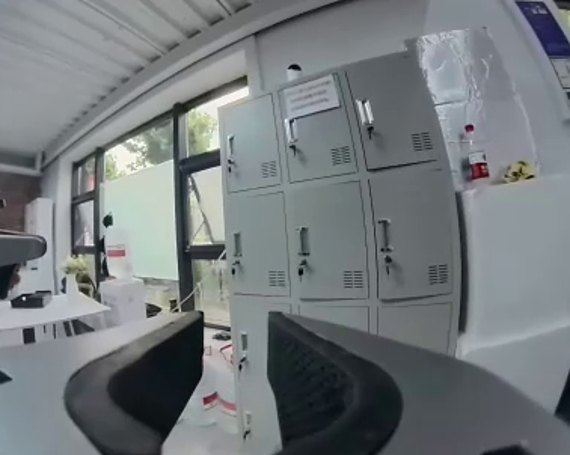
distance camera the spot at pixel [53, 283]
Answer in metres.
roughly 2.495 metres

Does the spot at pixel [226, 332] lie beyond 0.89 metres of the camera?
yes

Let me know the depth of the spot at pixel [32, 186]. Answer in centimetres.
roughly 270.5 centimetres

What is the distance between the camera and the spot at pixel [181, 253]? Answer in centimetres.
roughly 197.7 centimetres

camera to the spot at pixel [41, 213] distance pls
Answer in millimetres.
roughly 2362 millimetres

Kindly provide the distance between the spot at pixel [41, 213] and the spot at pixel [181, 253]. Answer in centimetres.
roughly 296.1 centimetres

